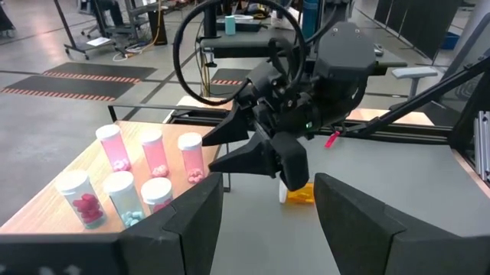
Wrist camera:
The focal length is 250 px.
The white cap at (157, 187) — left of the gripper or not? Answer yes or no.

Yes

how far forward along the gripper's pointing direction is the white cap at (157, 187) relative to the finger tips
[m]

0.101 m

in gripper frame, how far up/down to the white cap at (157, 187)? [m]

Down: 0.063 m

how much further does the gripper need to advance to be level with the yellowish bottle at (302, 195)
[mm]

301 mm

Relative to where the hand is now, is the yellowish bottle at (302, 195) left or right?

Right

